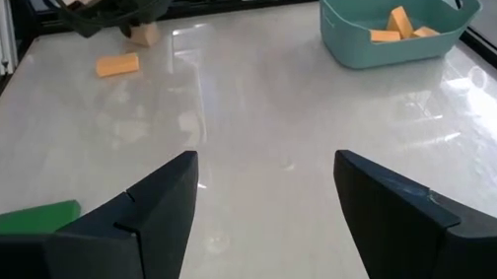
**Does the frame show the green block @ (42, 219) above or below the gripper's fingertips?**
below

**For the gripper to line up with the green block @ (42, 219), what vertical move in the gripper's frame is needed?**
down 14.6 cm

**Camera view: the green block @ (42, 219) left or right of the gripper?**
left

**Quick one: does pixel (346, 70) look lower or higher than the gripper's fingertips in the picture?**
higher

